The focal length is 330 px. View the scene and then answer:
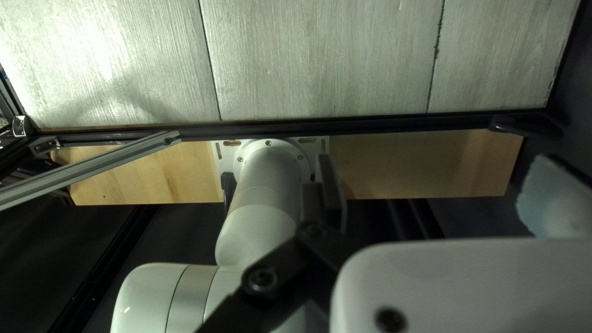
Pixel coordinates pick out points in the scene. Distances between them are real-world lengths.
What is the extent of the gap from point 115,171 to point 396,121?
0.476 meters

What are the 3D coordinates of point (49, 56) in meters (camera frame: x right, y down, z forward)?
(-0.348, -0.156, 0.474)

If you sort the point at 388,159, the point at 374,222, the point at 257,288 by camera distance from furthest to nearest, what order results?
the point at 374,222, the point at 388,159, the point at 257,288

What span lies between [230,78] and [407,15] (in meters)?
0.247

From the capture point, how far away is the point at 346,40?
43.1 centimetres

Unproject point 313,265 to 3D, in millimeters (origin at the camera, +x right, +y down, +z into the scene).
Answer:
(7, 31, 102)

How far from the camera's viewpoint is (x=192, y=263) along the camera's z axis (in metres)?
0.312

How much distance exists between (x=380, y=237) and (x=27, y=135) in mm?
736

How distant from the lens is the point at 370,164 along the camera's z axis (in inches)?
20.79

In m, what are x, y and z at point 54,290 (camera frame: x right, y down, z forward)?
(-0.541, 0.287, 0.751)

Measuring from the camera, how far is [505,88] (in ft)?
1.478

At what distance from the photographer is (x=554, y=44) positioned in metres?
0.417

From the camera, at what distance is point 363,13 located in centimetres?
41.3

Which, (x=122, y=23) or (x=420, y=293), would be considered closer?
(x=420, y=293)

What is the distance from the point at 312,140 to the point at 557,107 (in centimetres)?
34.1

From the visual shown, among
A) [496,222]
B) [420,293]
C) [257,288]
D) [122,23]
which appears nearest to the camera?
[420,293]

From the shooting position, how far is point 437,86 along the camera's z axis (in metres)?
0.455

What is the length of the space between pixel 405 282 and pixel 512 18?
461mm

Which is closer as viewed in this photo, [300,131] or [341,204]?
[341,204]

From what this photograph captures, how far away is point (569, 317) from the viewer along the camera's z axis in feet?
0.213

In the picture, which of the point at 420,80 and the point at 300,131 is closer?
the point at 420,80

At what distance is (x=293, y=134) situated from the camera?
1.668ft

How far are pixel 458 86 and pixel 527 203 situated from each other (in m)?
0.354
